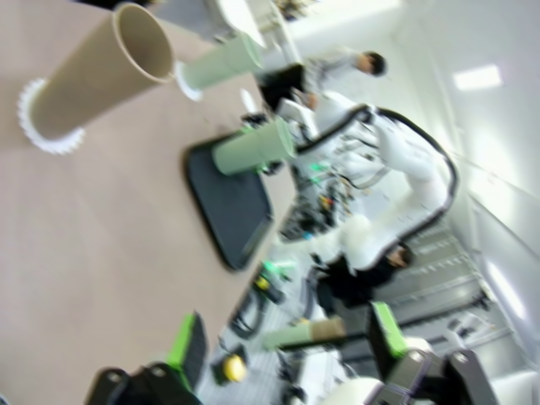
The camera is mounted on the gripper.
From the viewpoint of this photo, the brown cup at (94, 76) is 213 mm away.
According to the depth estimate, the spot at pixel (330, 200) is 2691 mm from the camera.
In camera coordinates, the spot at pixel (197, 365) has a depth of 111 mm.
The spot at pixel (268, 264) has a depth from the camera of 1091 mm.
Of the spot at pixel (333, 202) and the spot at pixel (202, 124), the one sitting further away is the spot at pixel (333, 202).
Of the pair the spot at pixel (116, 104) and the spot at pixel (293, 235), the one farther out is the spot at pixel (293, 235).
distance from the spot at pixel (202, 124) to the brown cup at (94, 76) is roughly 429 mm
